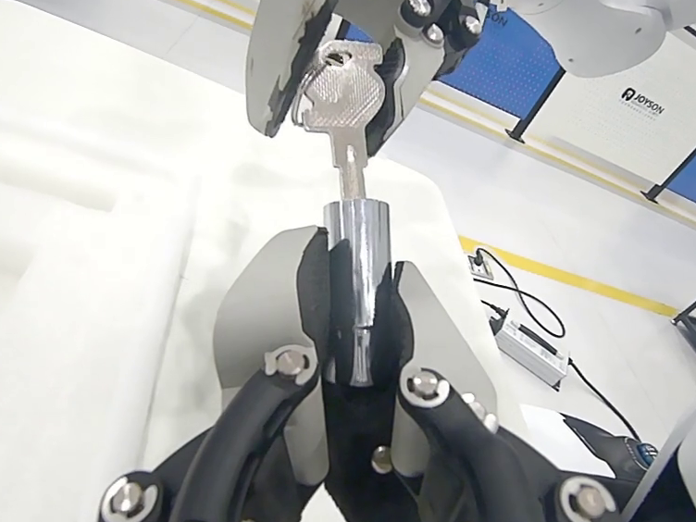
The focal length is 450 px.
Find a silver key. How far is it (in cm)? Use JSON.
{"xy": [343, 92], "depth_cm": 13.1}
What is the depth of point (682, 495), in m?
0.564
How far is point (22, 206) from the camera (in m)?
0.255
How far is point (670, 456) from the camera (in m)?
0.506
